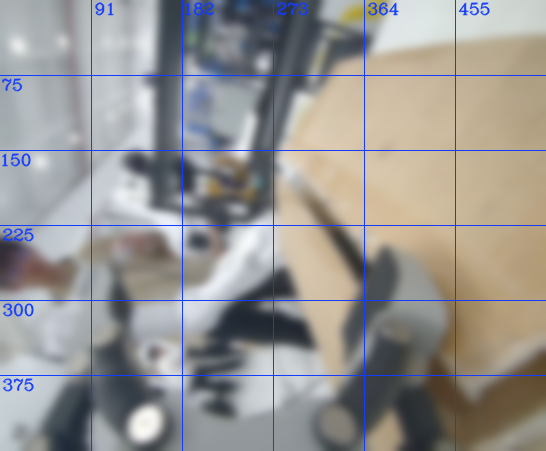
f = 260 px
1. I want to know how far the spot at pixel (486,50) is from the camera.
roughly 11.7 centimetres
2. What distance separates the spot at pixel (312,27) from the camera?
roughly 64.3 centimetres
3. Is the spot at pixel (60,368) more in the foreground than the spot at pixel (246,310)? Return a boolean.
true
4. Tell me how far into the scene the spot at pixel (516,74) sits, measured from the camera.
roughly 10.0 centimetres
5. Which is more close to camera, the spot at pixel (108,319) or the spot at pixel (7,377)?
the spot at pixel (108,319)
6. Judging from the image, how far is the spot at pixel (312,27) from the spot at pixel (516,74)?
roughly 69.0 centimetres
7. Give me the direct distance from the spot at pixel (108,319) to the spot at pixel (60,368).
roughly 47.1 centimetres
